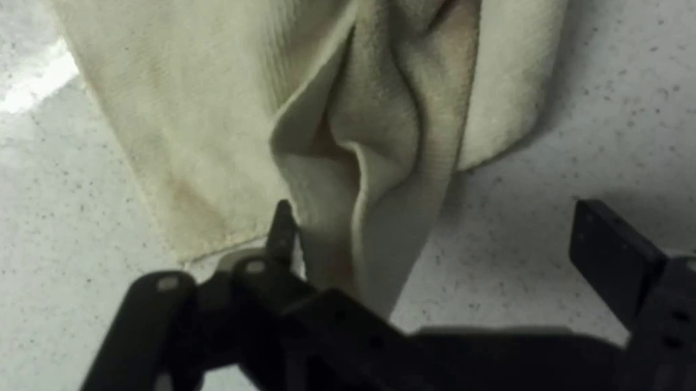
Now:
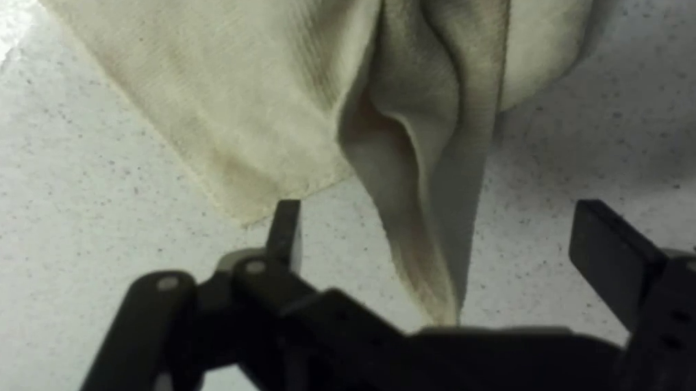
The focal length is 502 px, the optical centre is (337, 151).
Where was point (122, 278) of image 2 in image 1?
[42, 307]
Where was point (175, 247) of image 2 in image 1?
[105, 279]
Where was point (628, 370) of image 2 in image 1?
on the gripper
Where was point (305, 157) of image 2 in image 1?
[259, 194]
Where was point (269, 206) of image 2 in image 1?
[212, 242]
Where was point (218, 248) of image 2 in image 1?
hidden
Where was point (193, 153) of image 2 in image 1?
[149, 173]
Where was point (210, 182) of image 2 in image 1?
[158, 206]
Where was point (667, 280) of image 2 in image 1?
on the gripper
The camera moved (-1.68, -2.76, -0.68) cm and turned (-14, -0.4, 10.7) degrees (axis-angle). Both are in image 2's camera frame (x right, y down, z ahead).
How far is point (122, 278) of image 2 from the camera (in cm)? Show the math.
Match in image 1: (42, 307)
Lens distortion: small
Without the rotation = (42, 307) rotated by (14, 0.4, -10.7) degrees = (84, 228)
Parallax in y = 228 - 278 = -50 px
Pixels from centre = 228 - 151 = 77 px
Depth = (focal length * move down - pixels from centre * move ahead) / parallax = (502 * (-2.76) - 77 * (-0.68)) / (-50) = (-1385.52 - (-52.36)) / (-50) = -1333.16 / (-50) = 26.7 cm
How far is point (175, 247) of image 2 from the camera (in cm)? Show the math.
Match in image 1: (105, 279)
Lens distortion: small
Without the rotation = (105, 279) rotated by (14, 0.4, -10.7) degrees = (134, 193)
Parallax in y = 193 - 247 = -54 px
Pixels from centre = 193 - 151 = 42 px
Depth = (focal length * move down - pixels from centre * move ahead) / parallax = (502 * (-2.76) - 42 * (-0.68)) / (-54) = (-1385.52 - (-28.56)) / (-54) = -1356.96 / (-54) = 25.1 cm
